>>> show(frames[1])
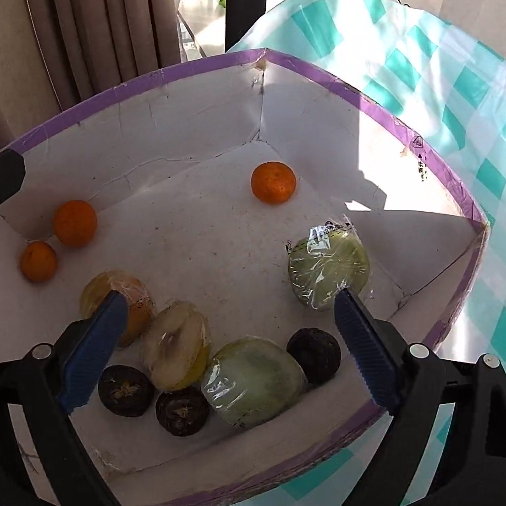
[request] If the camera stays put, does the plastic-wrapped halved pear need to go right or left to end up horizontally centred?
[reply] right
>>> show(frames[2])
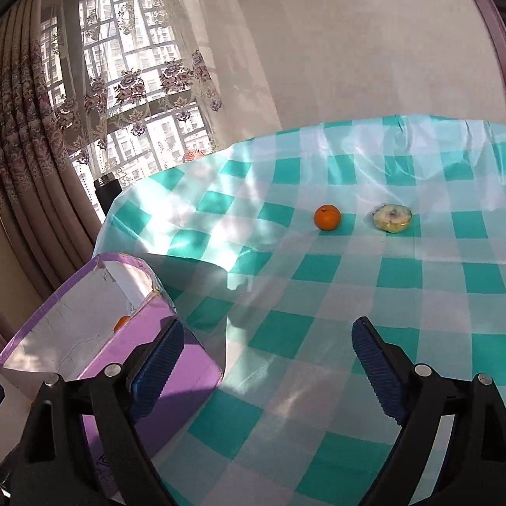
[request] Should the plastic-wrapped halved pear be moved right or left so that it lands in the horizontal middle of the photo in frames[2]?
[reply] left
